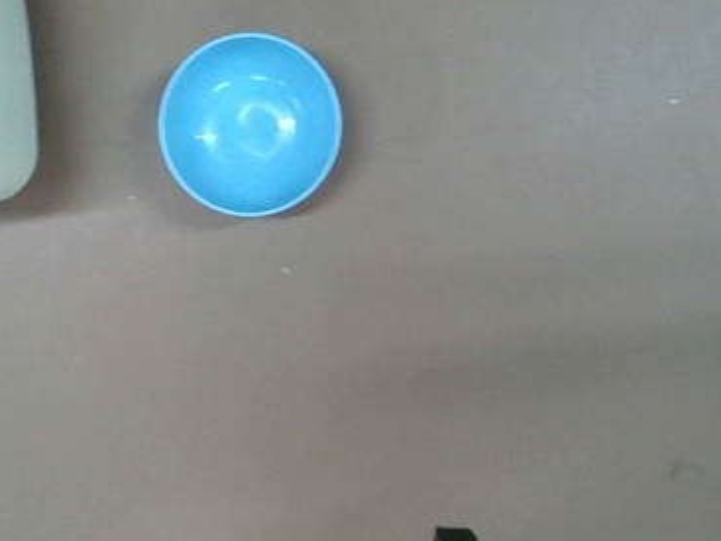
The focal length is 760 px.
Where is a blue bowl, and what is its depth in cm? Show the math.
Pixel: (252, 109)
Edges: (250, 34), (250, 215)
Apparent size = 215 - 34 = 181 px
Physical size ≈ 13.7 cm
Distance from the camera = focal length × physical size / apparent size = 760 × 13.7 / 181 = 57.5 cm
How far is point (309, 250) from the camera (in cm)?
62.9
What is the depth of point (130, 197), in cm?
62.7
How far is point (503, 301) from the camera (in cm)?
62.8
